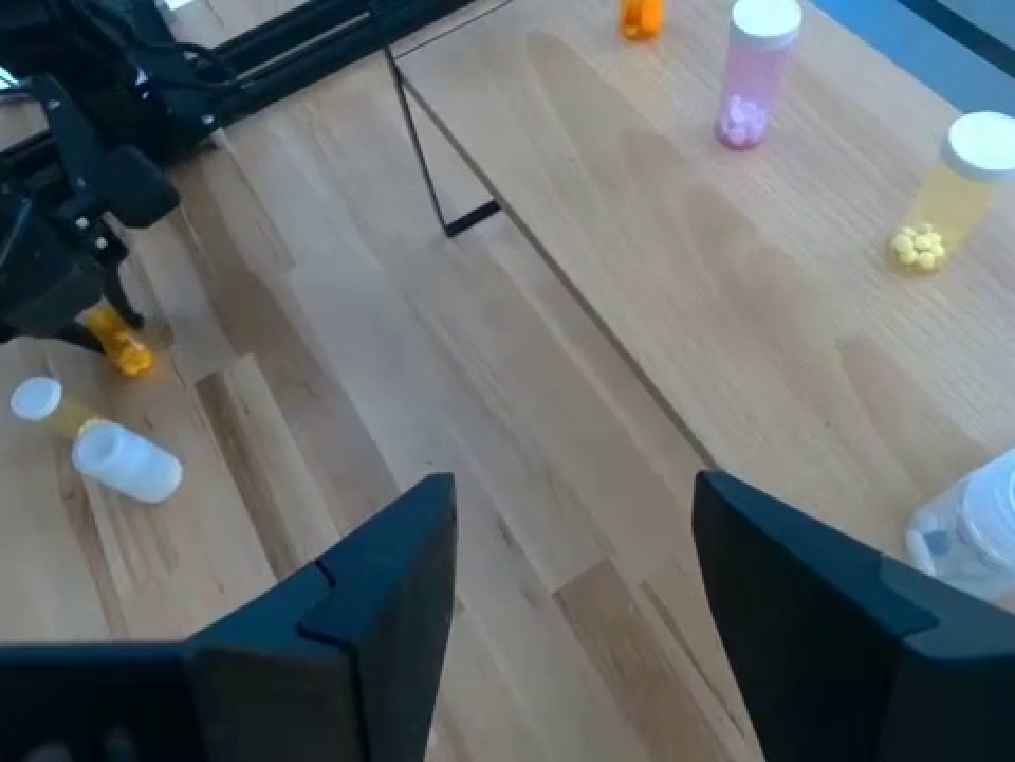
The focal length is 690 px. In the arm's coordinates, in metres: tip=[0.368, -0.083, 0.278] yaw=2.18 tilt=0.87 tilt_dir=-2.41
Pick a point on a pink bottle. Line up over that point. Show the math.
Pink bottle: at (768, 30)
Where the gripper would land: (617, 678)
Offset right in the picture ≈ 0.075 m
Offset up in the picture ≈ 0.210 m
Picture right, in the arm's axes = (cos(yaw), sin(yaw)) = (cos(2.18), sin(2.18)) = (-0.572, 0.820)
Picture up, in the arm's axes = (-sin(yaw), cos(yaw)) = (-0.820, -0.572)
Move = offset right × picture right + offset up × picture up = 0.075 × (-0.572, 0.820) + 0.210 × (-0.820, -0.572) = (-0.215, -0.059) m
Goal = tip + move = (0.368, -0.083) + (-0.215, -0.059) = (0.153, -0.142) m
Length of the move = √((-0.215)² + (-0.059)²) = 0.223 m
Lined up before moving (within 0.02 m)? 0.223 ≥ 0.02, so no
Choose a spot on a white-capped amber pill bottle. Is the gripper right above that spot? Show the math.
White-capped amber pill bottle: at (988, 138)
Where the gripper would land: (617, 678)
Offset right in the picture ≈ 0.136 m
Offset up in the picture ≈ 0.146 m
Picture right, in the arm's axes = (cos(yaw), sin(yaw)) = (cos(2.18), sin(2.18)) = (-0.572, 0.820)
Picture up, in the arm's axes = (-sin(yaw), cos(yaw)) = (-0.820, -0.572)
Move = offset right × picture right + offset up × picture up = 0.136 × (-0.572, 0.820) + 0.146 × (-0.820, -0.572) = (-0.198, 0.028) m
Goal = tip + move = (0.368, -0.083) + (-0.198, 0.028) = (0.170, -0.055) m
Length of the move = √((-0.198)² + 0.028²) = 0.200 m
Lined up (within 0.02 m)? 0.200 ≥ 0.02, so no
